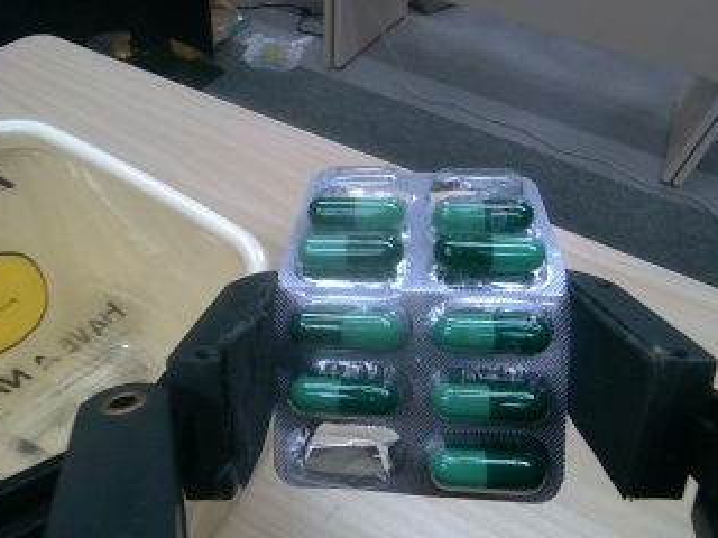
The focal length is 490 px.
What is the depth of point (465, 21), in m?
2.07
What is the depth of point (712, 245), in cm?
134.0
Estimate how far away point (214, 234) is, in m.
0.18
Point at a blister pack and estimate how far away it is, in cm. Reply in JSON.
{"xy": [420, 305], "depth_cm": 8.8}
